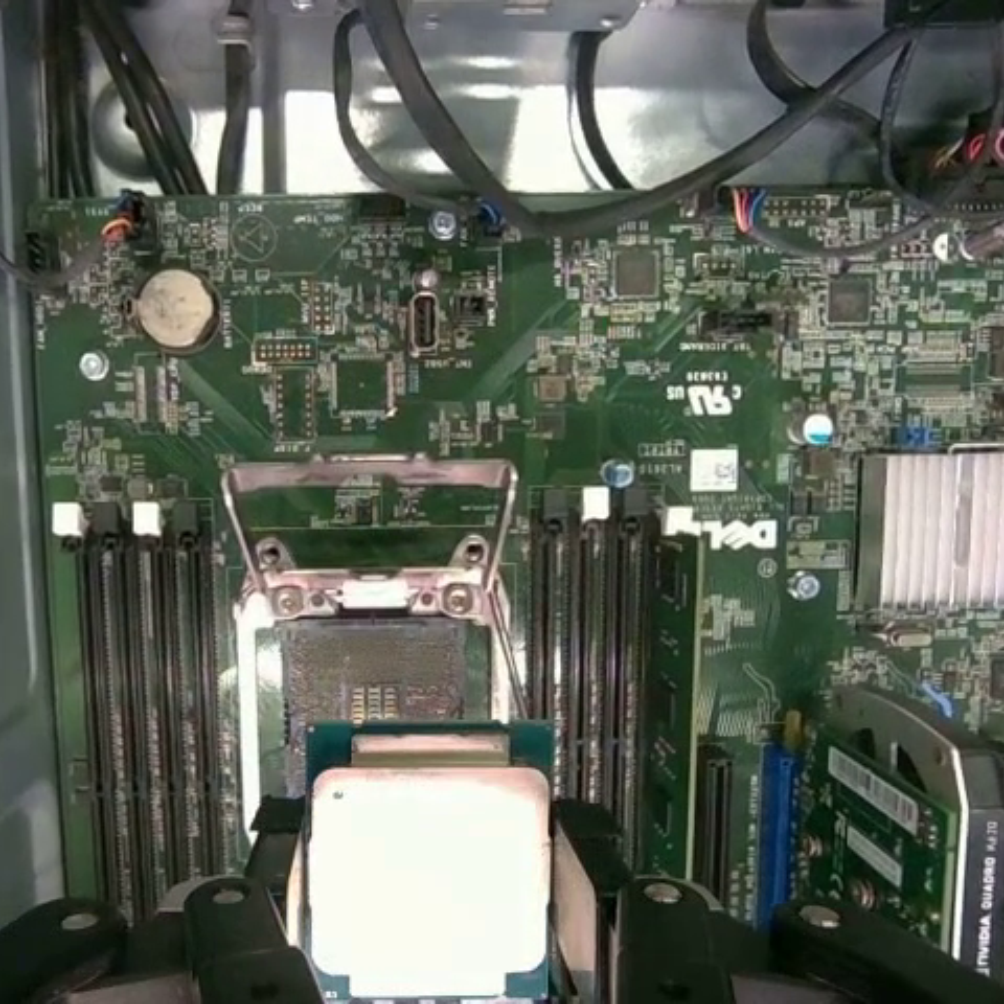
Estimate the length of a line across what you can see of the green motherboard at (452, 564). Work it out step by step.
True size ≈ 23.0 cm
Edge pixels: (50, 560), (890, 570)
Size in the image = √((890 - 50)² + (570 - 560)²) = 840 px
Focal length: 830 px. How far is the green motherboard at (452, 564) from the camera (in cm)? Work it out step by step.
Depth = focal length × true size / size in the image = 830 × 23.0 / 840 = 22.7 cm
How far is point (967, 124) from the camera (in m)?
0.231
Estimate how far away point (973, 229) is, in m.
0.222
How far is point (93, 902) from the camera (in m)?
0.105
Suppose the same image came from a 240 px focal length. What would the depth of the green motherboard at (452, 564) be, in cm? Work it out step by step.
Depth = focal length × true size / size in the image = 240 × 23.0 / 840 = 6.6 cm
